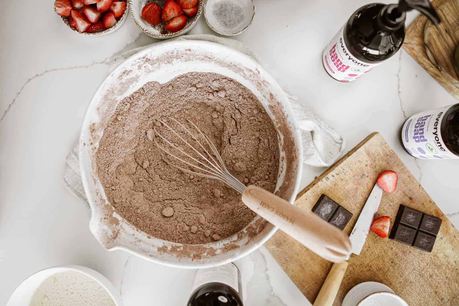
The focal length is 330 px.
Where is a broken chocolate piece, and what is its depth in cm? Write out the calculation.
Pixel: (415, 228)
Edges: (395, 220), (436, 237)
Apparent size = sqrt((436 - 395)^2 + (237 - 220)^2) = 44 px
Actual size ≈ 6.5 cm
Depth = focal length * actual size / apparent size = 330 * 6.5 / 44 = 48.8 cm
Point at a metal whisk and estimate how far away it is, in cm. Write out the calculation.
Pixel: (258, 196)
Edges: (155, 127), (347, 257)
Apparent size = sqrt((347 - 155)^2 + (257 - 127)^2) = 232 px
Actual size ≈ 23.2 cm
Depth = focal length * actual size / apparent size = 330 * 23.2 / 232 = 33.0 cm
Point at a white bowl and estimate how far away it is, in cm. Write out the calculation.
Pixel: (162, 73)
Edges: (151, 260), (217, 43)
Apparent size = sqrt((217 - 151)^2 + (260 - 43)^2) = 227 px
Actual size ≈ 29.7 cm
Depth = focal length * actual size / apparent size = 330 * 29.7 / 227 = 43.2 cm
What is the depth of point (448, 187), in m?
0.52
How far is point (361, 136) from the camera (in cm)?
51.9
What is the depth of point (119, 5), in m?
0.50
